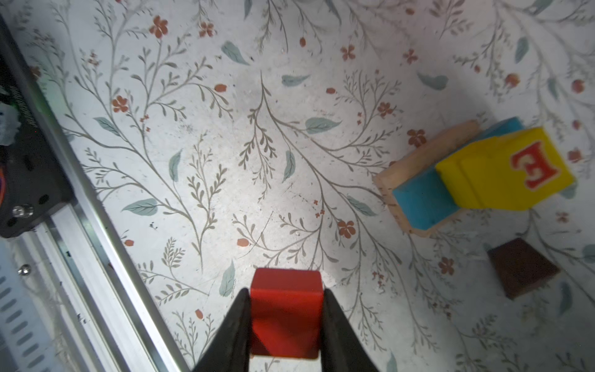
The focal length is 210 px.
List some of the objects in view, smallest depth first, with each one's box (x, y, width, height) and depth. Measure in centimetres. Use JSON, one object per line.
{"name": "yellow block", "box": [436, 128, 138, 82], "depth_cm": 9.8}
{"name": "blue block", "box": [393, 117, 131, 113], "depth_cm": 13.7}
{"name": "dark brown block", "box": [487, 238, 73, 61], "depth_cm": 16.1}

